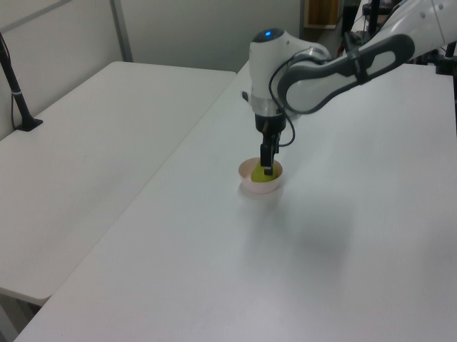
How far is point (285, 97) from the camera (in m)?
0.86
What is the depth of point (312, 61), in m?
0.86
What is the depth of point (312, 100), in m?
0.84
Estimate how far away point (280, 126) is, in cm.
101.9
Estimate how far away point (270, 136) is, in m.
1.03
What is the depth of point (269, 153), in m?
1.02
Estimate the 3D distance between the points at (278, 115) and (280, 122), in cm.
1.9
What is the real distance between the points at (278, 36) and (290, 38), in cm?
2.9
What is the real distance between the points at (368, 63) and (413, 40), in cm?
8.5
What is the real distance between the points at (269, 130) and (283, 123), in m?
0.04
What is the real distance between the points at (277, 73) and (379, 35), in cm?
21.9
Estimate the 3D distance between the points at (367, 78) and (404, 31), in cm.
10.0
